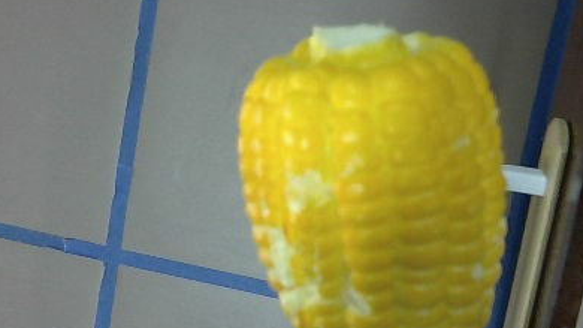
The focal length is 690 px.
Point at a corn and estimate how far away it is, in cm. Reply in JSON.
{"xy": [368, 147], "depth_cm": 11.3}
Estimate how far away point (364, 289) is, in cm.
11.9
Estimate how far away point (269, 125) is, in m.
0.120
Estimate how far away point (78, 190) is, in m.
0.441
